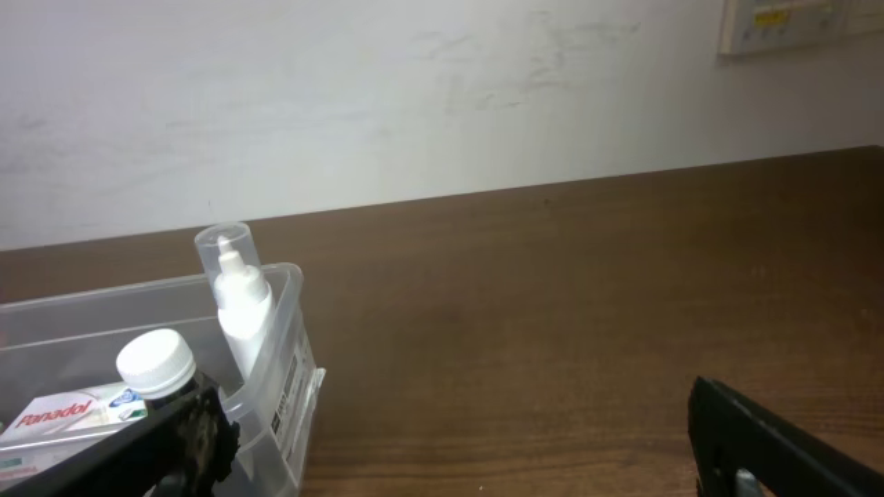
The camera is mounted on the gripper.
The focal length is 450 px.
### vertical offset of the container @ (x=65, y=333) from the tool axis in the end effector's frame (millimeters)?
118 millimeters down

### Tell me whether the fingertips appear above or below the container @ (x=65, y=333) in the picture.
below

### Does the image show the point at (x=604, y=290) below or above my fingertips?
above

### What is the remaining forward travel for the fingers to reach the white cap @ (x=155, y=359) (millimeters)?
99 millimeters

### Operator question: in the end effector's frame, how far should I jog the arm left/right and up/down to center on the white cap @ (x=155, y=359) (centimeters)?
13.7 centimeters to the left, 6.7 centimeters down

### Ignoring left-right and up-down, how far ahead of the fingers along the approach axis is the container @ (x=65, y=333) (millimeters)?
191 millimeters

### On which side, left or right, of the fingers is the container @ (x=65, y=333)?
left

